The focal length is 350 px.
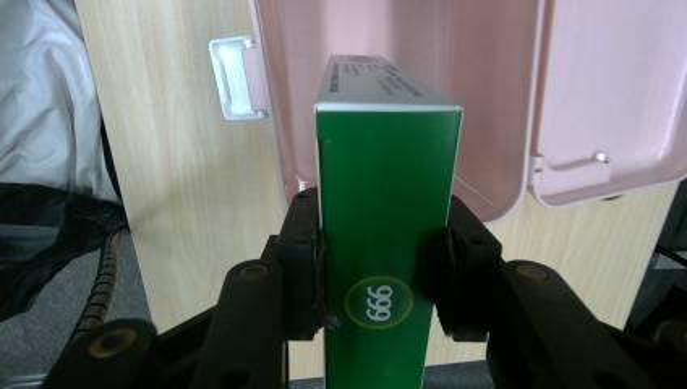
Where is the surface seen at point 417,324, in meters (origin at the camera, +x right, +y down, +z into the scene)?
(0.020, 0.034, 0.091)

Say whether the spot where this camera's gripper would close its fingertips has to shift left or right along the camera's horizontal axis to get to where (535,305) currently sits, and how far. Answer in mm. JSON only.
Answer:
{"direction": "right", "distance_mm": 26}

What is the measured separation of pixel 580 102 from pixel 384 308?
0.889ft

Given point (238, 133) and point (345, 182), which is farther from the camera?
point (238, 133)

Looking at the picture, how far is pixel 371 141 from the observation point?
0.07 meters

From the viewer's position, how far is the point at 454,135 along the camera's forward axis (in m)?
0.07

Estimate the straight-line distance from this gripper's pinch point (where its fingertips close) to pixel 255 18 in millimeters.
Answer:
132

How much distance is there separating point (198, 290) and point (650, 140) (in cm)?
44.3

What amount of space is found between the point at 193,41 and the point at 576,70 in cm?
30.1

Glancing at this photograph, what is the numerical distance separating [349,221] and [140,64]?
11.47 inches

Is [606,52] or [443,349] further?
[443,349]

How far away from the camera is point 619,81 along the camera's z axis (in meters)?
0.27

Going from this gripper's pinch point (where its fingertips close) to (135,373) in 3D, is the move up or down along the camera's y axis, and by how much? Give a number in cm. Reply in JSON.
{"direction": "down", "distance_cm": 1.8}

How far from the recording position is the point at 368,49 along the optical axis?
308 millimetres

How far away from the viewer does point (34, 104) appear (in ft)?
1.01

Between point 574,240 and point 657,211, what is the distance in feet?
0.34

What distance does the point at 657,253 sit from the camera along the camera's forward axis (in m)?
1.23

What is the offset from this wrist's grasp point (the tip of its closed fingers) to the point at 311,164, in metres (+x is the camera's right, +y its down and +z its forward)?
(-0.038, -0.038, 0.226)

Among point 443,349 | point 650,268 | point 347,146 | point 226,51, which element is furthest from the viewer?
point 650,268

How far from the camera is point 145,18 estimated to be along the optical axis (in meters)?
0.28

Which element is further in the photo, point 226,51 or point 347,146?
point 226,51

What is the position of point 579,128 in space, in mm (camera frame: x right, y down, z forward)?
(188, -52, 276)

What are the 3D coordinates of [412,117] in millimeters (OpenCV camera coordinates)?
(14, -16, 71)

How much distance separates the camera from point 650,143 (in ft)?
0.95

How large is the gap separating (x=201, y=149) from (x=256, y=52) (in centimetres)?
16.3

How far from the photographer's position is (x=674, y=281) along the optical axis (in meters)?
1.31

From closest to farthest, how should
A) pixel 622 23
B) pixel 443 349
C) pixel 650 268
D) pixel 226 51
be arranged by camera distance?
pixel 226 51
pixel 622 23
pixel 443 349
pixel 650 268
